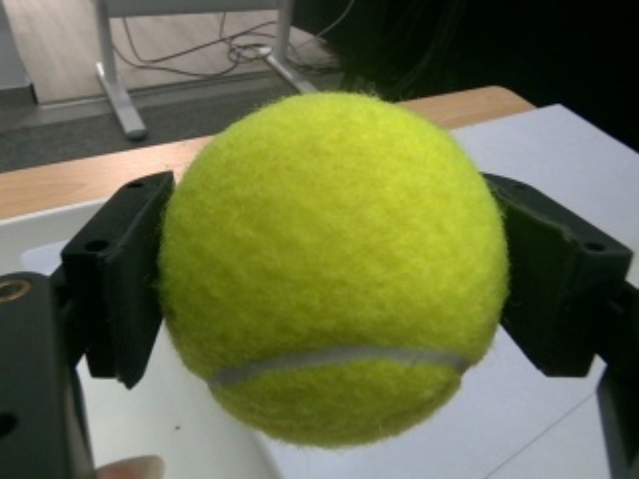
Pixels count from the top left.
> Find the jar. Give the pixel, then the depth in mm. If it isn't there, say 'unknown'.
unknown
